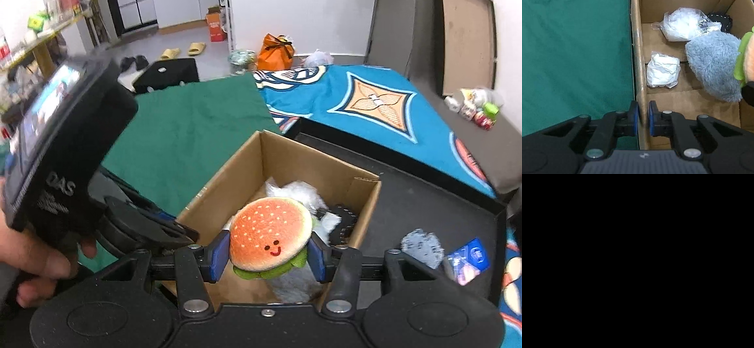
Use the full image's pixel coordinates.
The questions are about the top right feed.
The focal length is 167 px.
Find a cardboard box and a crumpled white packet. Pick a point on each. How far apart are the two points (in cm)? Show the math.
Cardboard box: at (638, 41), depth ≈ 14.4 cm
Crumpled white packet: at (663, 71), depth ≈ 20.0 cm
Offset across the image ≈ 4.0 cm
Depth offset = 20.0 − 14.4 = 5.6 cm
Distance = √(offset across the image² + depth offset²) = √(4.0² + 5.6²) = 6.9 cm
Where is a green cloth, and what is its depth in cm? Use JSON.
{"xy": [552, 32], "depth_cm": 25.9}
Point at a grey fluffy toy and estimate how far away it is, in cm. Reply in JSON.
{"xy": [713, 65], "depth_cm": 16.6}
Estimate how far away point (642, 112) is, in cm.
13.2
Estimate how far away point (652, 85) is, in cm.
20.0
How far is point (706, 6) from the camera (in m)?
0.217
